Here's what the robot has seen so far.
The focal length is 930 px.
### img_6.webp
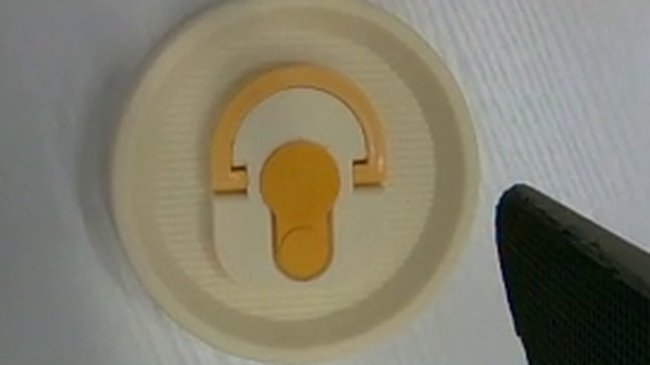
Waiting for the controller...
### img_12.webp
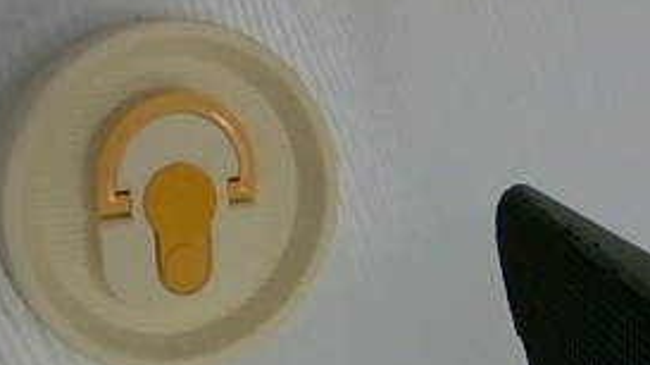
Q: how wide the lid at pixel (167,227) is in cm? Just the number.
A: 11.4
